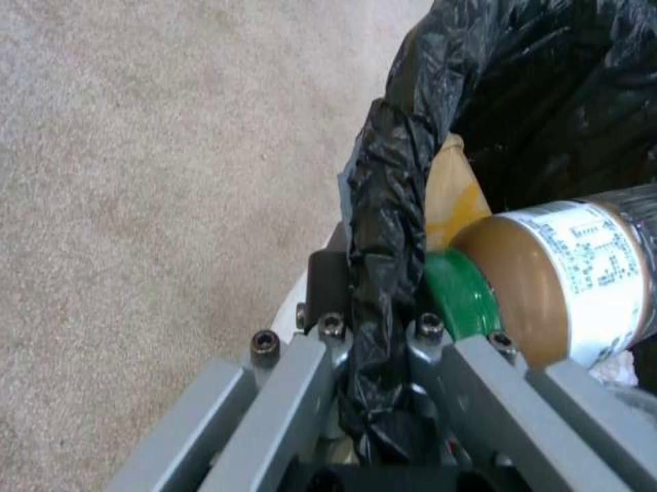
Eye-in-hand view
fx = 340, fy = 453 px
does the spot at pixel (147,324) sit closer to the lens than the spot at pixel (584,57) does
no
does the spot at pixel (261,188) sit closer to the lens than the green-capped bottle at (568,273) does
no
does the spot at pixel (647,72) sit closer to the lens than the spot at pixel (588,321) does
no
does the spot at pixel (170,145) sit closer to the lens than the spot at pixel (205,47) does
yes
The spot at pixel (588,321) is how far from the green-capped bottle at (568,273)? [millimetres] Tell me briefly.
Straight line: 14 mm.
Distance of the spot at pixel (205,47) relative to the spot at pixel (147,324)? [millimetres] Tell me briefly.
Around 349 mm, point to point.
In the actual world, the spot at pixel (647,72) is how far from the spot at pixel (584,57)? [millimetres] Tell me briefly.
roughly 26 mm
